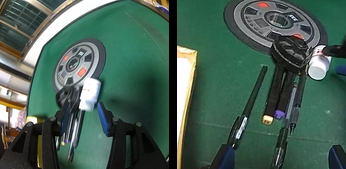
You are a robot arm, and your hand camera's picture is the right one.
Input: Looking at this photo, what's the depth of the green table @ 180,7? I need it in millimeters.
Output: approximately 357 mm
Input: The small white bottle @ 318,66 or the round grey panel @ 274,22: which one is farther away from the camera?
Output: the round grey panel
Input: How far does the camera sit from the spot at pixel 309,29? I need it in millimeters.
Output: approximately 416 mm
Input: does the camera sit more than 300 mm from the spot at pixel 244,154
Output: no
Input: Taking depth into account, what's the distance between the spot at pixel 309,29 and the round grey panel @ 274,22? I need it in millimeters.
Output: approximately 81 mm
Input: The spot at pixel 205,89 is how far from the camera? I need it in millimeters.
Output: approximately 260 mm
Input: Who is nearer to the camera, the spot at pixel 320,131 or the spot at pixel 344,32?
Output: the spot at pixel 320,131
